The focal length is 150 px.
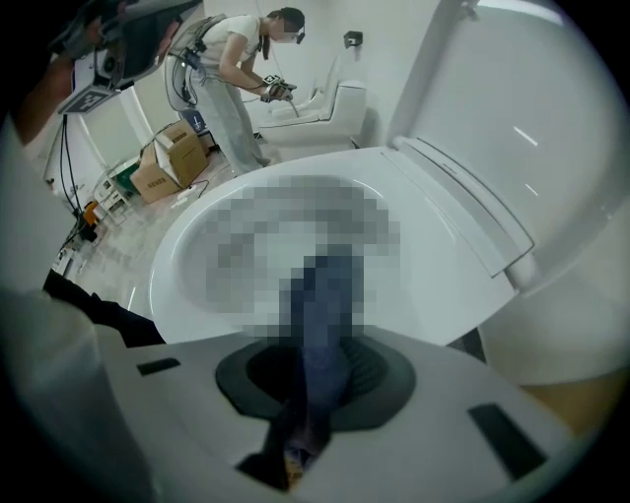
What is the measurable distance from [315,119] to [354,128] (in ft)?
0.807

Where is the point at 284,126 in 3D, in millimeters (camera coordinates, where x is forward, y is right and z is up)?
(741, -193, 767)

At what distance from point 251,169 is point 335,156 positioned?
3.290 ft

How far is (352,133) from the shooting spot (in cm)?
77.7

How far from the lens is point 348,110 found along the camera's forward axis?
0.657 metres

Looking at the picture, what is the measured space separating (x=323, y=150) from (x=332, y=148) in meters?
0.065

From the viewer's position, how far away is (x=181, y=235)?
192 millimetres

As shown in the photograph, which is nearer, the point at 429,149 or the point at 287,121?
the point at 429,149

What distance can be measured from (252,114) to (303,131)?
64.83 inches

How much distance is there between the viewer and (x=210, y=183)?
3.904ft

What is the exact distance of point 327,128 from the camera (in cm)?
75.7

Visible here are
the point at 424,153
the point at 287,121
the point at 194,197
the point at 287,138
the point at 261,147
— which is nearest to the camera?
the point at 424,153

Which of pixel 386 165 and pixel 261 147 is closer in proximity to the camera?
pixel 386 165

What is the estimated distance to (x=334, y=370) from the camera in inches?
3.11

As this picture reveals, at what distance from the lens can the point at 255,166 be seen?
3.363 feet

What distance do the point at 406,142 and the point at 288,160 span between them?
98.6cm

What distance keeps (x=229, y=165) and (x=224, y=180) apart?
1.151 ft

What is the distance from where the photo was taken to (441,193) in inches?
7.23

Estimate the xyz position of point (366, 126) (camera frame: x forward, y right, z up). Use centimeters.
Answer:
(91.8, 39.7, 98.2)

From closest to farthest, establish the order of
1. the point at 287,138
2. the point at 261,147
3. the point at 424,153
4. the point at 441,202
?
the point at 441,202, the point at 424,153, the point at 287,138, the point at 261,147

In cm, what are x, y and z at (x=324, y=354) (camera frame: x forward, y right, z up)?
(8.4, 0.6, -6.6)

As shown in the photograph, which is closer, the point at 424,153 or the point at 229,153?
the point at 424,153

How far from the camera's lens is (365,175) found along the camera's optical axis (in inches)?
8.88
